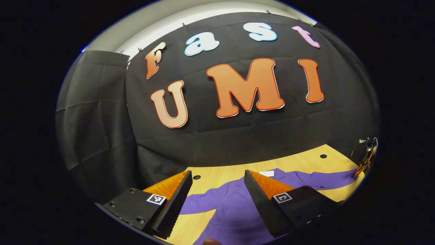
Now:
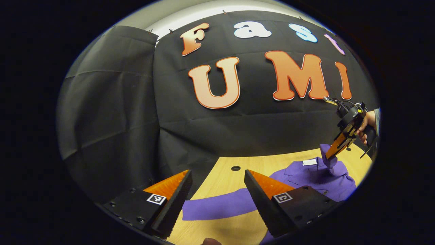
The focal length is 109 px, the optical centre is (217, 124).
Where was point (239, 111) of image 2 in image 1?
[191, 129]
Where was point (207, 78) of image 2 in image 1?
[163, 101]
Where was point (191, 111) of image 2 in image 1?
[157, 130]
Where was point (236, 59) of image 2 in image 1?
[181, 82]
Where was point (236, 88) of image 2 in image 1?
[184, 110]
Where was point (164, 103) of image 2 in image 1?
[137, 123]
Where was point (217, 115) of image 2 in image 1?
[177, 133]
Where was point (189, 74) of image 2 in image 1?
[151, 98]
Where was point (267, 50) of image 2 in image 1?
[210, 66]
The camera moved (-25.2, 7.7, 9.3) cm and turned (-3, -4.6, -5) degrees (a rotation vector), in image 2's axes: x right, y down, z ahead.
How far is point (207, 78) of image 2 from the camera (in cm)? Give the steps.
Match in image 1: (163, 101)
Lens distortion: too large to triangulate
Depth ≈ 64.1 cm
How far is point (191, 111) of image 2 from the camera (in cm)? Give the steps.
Match in image 1: (157, 130)
Lens distortion: too large to triangulate
Depth ≈ 75.2 cm
